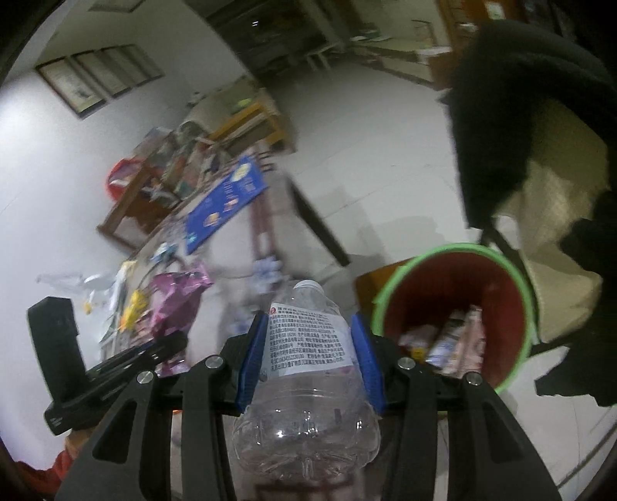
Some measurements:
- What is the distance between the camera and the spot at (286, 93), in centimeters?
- 321.9 centimeters
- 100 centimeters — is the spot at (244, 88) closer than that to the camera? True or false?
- False
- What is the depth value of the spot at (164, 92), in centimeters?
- 180.7 centimeters
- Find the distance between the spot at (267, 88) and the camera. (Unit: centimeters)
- 390.7 centimeters
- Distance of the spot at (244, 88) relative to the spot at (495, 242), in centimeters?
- 348.3 centimeters
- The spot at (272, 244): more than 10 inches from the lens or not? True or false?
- True
